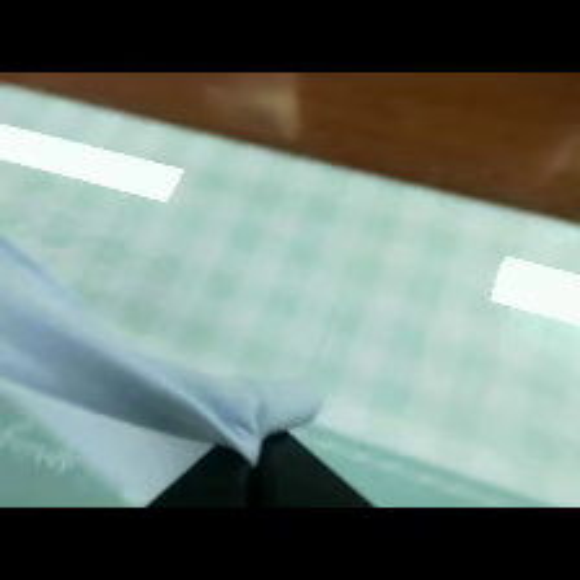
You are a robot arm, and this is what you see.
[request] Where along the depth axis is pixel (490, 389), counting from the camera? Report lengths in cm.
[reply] 61.3
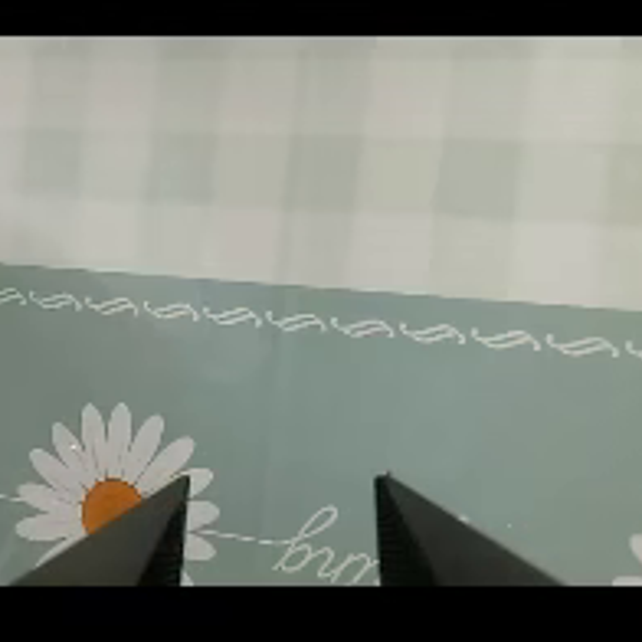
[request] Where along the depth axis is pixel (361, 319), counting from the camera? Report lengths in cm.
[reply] 38.1
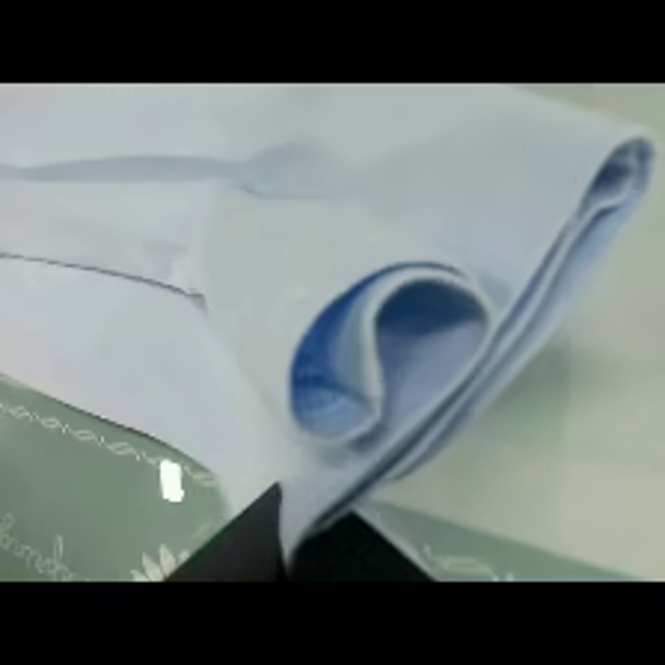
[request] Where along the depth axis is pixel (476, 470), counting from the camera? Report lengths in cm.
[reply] 24.4
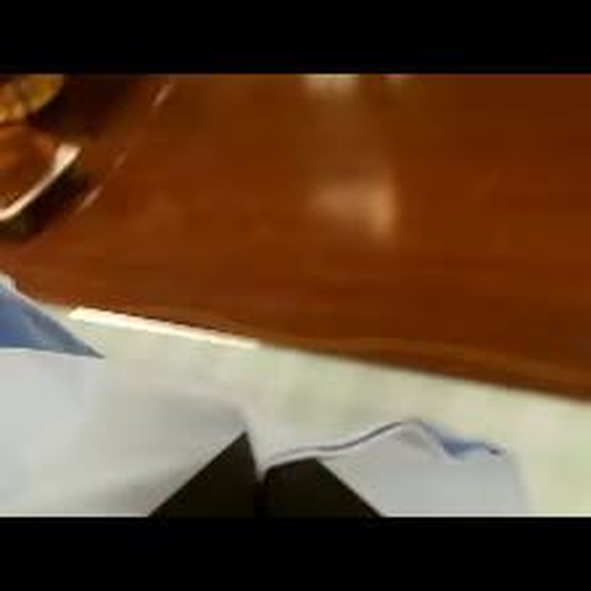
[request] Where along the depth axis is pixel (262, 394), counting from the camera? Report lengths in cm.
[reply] 75.0
